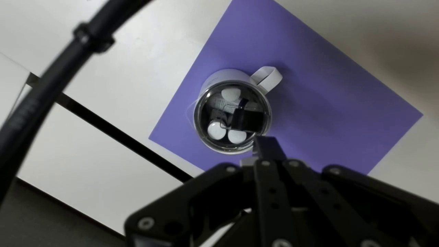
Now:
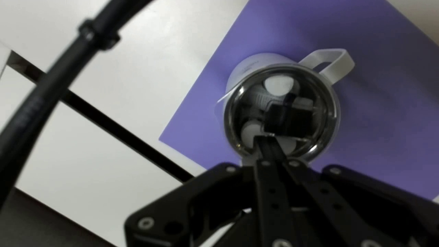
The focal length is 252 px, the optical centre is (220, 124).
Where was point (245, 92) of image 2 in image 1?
[208, 99]
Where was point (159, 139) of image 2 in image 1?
[149, 138]
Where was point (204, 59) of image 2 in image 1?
[181, 74]
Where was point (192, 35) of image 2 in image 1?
[172, 56]
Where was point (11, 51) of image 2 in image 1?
[30, 73]
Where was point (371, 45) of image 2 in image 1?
[305, 61]
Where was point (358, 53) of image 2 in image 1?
[296, 67]
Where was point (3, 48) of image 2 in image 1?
[22, 70]
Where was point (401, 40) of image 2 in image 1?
[325, 57]
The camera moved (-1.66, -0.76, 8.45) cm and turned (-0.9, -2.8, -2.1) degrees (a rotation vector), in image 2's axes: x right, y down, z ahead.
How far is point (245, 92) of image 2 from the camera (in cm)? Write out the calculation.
Match in image 1: (208, 99)
Lens distortion: small
Without the rotation = (208, 99) rotated by (0.9, 2.8, 2.1) degrees = (221, 95)
Shift in x = 221 - 245 = -24 px
Pixels from centre = 221 - 220 = 1 px
Depth = (focal length * move right - pixels from centre * move ahead) / shift = (252 * (-1.66) - 1 * 8.45) / (-24) = (-418.32 - 8.45) / (-24) = -426.77 / (-24) = 17.8 cm
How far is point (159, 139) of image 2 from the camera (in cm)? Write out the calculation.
Match in image 1: (149, 138)
Lens distortion: small
Without the rotation = (149, 138) rotated by (0.9, 2.8, 2.1) degrees = (162, 132)
Shift in y = 132 - 139 = -7 px, too small to triangulate
Depth by eye ≈ 30.8 cm
